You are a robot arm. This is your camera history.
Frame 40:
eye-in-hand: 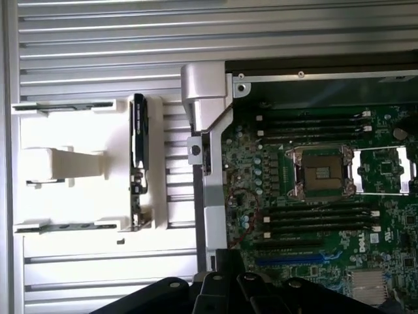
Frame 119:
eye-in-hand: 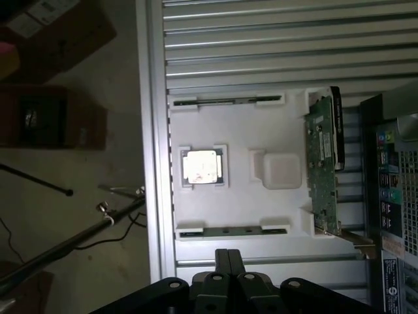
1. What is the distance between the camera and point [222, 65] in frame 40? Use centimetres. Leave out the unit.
21.1
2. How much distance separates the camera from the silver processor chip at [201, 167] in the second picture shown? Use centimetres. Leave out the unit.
33.2
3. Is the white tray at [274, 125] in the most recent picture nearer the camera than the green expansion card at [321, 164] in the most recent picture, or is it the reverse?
green expansion card
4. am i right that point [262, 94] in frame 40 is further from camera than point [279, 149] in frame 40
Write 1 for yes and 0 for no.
0
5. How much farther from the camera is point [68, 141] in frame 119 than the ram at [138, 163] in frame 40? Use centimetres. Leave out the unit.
61.3
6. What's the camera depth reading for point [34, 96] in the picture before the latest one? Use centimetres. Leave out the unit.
38.3
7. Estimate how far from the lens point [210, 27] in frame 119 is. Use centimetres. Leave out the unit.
35.3
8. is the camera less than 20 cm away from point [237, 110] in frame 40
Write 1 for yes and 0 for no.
0
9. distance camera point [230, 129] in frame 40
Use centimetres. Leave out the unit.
36.4
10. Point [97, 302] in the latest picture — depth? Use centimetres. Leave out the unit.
123.4
